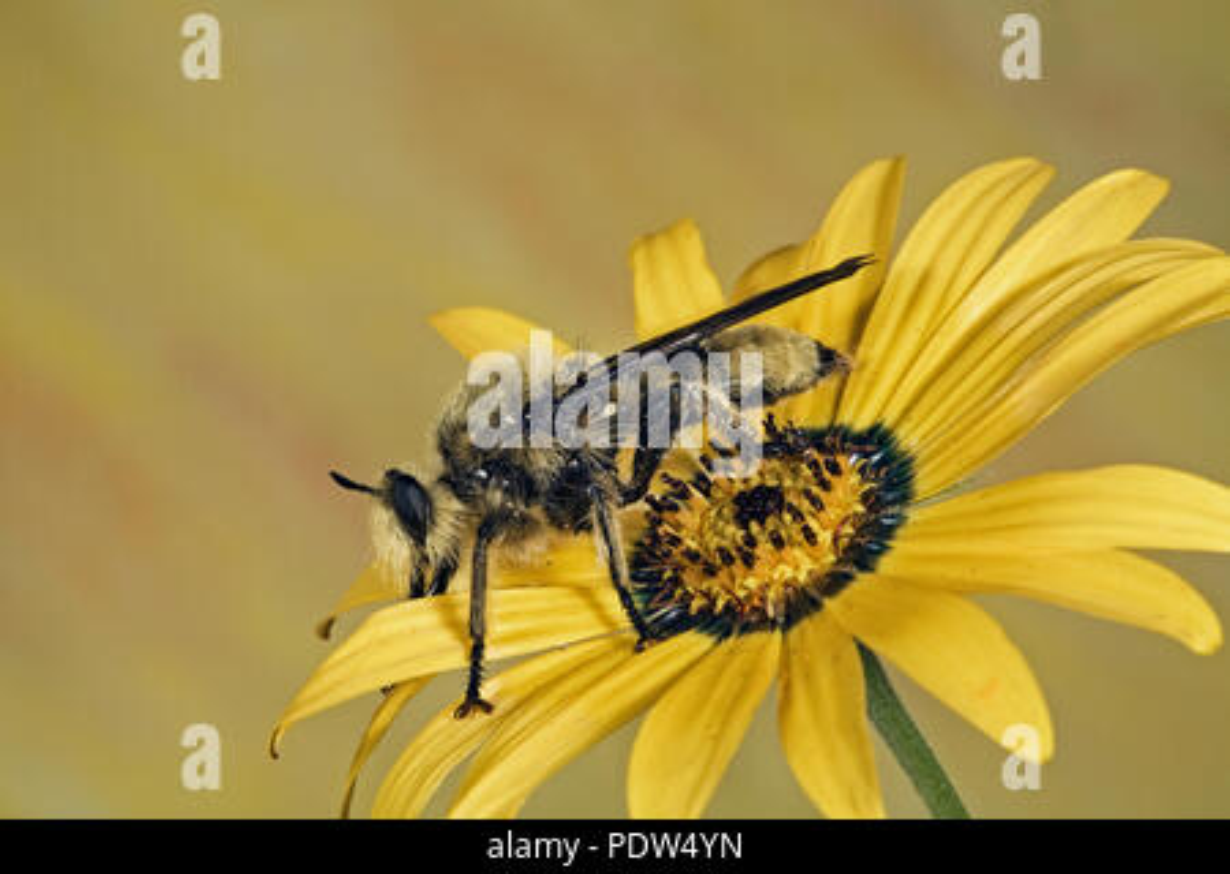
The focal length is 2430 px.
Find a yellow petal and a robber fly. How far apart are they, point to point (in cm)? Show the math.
Yellow petal: pixel (449, 640), depth ≈ 9.2 cm
Robber fly: pixel (561, 471), depth ≈ 9.2 cm
Difference in the image plane ≈ 0.8 cm
Depth difference = 9.2 − 9.2 = 0.0 cm
Straight-line distance = √(difference in the image plane² + depth difference²) = √(0.8² + 0.0²) = 0.8 cm
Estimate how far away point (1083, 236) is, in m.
0.096
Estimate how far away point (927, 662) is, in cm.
7.8
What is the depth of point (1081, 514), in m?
0.081
